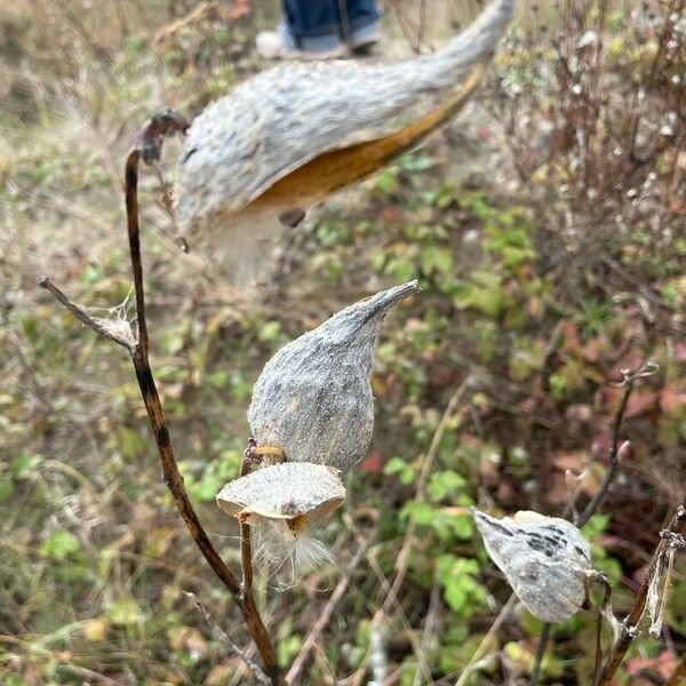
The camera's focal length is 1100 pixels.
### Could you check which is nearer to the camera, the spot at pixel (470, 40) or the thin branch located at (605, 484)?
spot at pixel (470, 40)

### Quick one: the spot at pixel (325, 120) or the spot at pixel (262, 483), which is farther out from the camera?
spot at pixel (325, 120)

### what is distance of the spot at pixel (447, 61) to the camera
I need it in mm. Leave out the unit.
555

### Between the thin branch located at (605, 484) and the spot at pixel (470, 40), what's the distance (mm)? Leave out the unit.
264

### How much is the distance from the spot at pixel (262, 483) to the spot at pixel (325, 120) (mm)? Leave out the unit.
192

